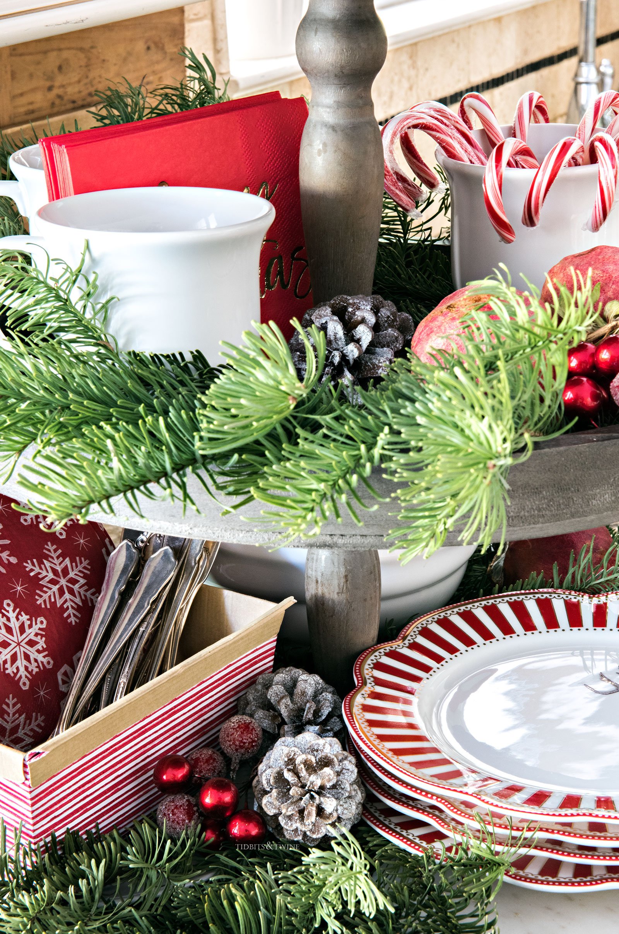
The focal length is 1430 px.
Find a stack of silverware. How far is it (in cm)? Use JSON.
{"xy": [136, 619], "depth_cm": 73.1}
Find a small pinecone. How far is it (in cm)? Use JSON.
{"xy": [356, 337], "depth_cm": 62.7}
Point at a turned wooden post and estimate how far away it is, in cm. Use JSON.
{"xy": [341, 610], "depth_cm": 75.2}
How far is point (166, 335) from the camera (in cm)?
61.8
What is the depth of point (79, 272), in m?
0.61
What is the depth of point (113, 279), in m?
0.61
